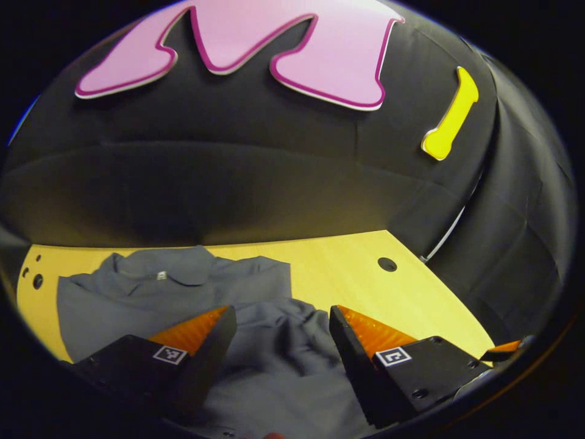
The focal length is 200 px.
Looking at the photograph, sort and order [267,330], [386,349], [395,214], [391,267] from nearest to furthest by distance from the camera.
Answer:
1. [386,349]
2. [267,330]
3. [391,267]
4. [395,214]

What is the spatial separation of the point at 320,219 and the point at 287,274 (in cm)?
13.5

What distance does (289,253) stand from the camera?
0.390m

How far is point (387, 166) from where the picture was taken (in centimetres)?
30.8

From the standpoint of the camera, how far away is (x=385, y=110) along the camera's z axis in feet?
0.688

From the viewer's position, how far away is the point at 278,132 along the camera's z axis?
20.1cm

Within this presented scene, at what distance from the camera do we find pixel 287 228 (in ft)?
1.201

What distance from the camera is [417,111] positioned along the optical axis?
22.0 cm

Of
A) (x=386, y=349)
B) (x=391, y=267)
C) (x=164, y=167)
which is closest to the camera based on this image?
(x=386, y=349)

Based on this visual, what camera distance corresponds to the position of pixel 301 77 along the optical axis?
0.490ft

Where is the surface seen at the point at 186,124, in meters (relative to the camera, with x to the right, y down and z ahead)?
(-0.106, -0.110, 0.155)

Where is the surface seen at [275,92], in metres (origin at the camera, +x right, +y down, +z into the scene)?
(-0.016, -0.147, 0.160)

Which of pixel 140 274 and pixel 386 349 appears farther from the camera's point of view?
pixel 140 274

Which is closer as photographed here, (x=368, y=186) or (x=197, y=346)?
(x=197, y=346)

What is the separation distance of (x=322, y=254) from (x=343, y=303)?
135 mm

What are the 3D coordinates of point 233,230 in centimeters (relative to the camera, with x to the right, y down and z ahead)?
(-9.8, 2.0, 31.6)

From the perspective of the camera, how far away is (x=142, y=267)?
0.243m

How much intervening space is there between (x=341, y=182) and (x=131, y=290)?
1.273ft

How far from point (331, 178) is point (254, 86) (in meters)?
0.189

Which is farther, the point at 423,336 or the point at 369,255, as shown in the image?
the point at 369,255

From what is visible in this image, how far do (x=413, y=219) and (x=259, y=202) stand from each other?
520mm

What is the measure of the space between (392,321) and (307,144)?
0.365 m

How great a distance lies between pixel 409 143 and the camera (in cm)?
27.6
